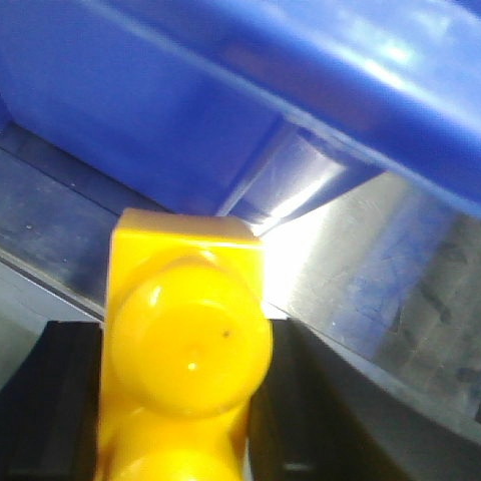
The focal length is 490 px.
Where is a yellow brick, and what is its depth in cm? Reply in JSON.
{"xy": [187, 342], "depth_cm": 8.1}
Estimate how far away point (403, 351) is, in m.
0.230
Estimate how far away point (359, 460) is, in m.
0.079
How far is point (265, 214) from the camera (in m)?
0.163
